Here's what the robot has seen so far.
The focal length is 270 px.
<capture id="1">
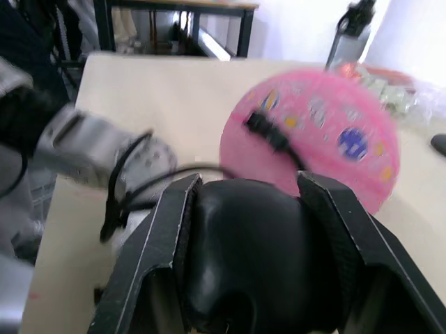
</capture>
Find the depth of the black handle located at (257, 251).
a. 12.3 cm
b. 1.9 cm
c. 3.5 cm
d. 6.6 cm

d

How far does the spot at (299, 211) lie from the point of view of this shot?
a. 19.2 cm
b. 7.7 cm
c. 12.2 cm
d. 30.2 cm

b

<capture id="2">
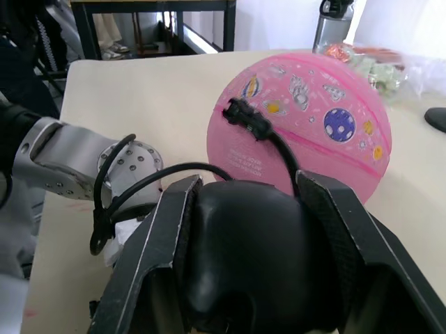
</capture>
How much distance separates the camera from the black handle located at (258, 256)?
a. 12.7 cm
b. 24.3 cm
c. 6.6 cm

c

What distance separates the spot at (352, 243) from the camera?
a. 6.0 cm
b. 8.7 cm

a

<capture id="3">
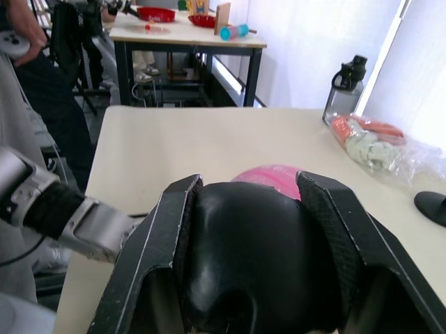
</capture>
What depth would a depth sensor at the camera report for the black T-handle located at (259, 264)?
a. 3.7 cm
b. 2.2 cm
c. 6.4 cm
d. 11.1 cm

c

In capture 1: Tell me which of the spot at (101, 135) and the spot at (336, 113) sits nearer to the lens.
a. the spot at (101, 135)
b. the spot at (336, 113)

b

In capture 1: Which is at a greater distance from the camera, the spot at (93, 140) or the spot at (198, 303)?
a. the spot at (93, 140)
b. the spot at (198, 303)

a

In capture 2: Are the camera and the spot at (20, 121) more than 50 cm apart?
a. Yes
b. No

b

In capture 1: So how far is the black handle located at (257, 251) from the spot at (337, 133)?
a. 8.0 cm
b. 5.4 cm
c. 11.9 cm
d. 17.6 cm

d

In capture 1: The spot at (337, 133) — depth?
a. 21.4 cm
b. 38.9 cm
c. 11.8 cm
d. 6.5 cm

a

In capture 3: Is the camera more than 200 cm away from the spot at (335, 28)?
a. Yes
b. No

b

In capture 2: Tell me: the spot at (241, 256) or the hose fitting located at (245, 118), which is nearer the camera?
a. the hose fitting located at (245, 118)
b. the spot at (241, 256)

b

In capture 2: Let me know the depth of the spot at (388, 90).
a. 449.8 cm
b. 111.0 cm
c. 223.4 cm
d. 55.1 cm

d

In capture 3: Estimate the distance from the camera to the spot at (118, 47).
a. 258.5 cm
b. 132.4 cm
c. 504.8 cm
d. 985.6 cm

b

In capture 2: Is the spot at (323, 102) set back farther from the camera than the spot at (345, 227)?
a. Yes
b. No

a

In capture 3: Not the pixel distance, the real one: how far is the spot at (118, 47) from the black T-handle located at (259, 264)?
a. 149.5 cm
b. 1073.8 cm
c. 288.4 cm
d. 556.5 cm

a

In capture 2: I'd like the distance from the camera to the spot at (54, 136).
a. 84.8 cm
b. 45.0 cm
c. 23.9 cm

c

